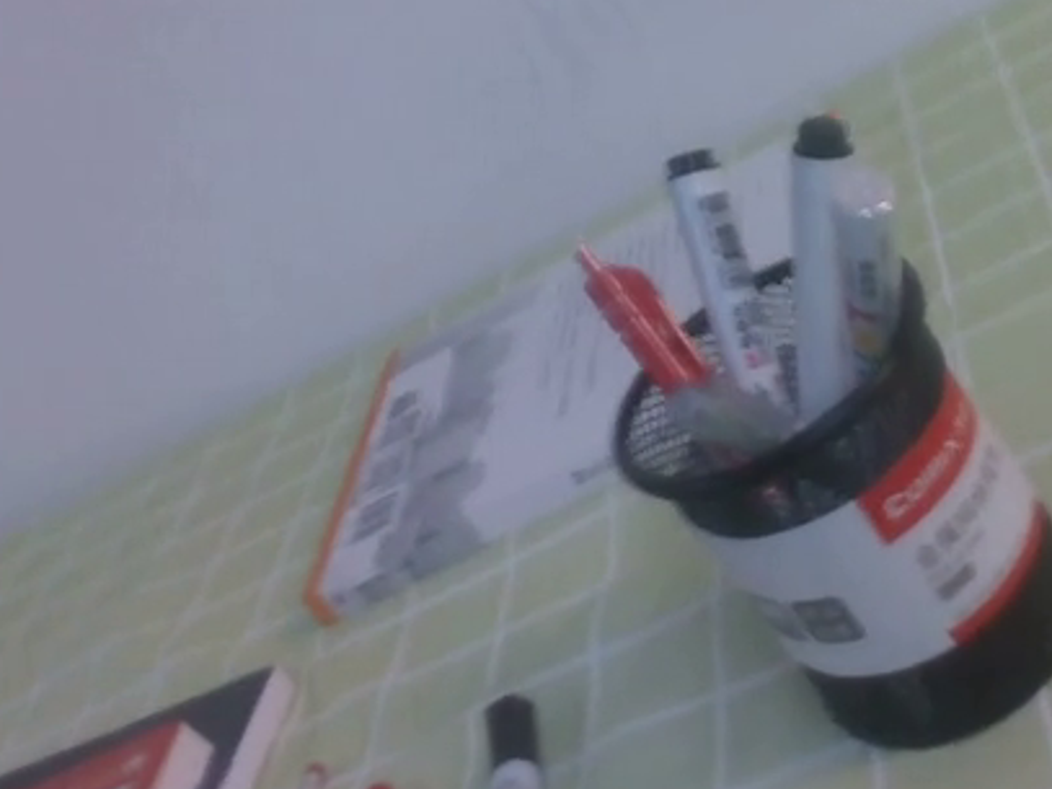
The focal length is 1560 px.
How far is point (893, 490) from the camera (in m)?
0.365
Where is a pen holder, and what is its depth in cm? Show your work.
Pixel: (911, 572)
Endpoints: (747, 592), (1002, 440)
Span in pixels = √((1002 - 747)² + (592 - 440)²) = 297 px
Physical span ≈ 7.4 cm
Distance from the camera = focal length × physical span / span in pixels = 1560 × 7.4 / 297 = 38.9 cm
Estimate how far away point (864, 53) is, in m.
0.778
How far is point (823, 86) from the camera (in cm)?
78.7
